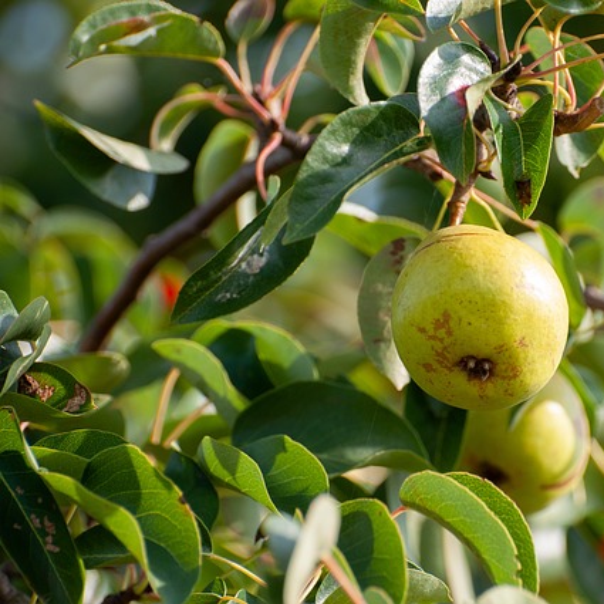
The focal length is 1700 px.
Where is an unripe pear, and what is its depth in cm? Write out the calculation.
Position in the image: (479, 319)
Edge pixels: (435, 232), (520, 401)
Size in pixels = √((520 − 435)² + (401 − 232)²) = 189 px
Actual size ≈ 5.8 cm
Depth = focal length × actual size / size in pixels = 1700 × 5.8 / 189 = 52.2 cm
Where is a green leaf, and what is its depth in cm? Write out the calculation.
Position in the image: (333, 427)
Edge pixels: (247, 408), (425, 451)
Size in pixels = √((425 − 247)² + (451 − 408)²) = 183 px
Actual size ≈ 6.5 cm
Depth = focal length × actual size / size in pixels = 1700 × 6.5 / 183 = 60.4 cm
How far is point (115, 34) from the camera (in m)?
0.595
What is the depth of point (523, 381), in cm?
52.9
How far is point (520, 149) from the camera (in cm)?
53.2
